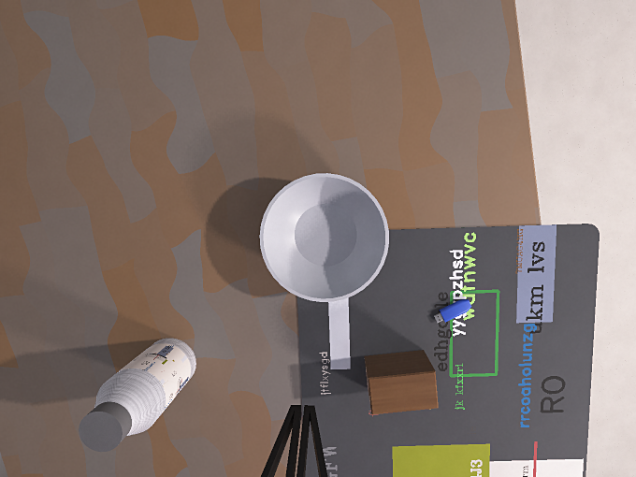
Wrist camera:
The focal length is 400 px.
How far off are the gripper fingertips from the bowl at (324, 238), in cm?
25.9
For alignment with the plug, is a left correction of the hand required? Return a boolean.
False
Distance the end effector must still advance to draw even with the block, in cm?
16.8
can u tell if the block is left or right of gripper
right
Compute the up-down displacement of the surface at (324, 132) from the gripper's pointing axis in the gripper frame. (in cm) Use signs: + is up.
+2.2
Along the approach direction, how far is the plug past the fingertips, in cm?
22.6
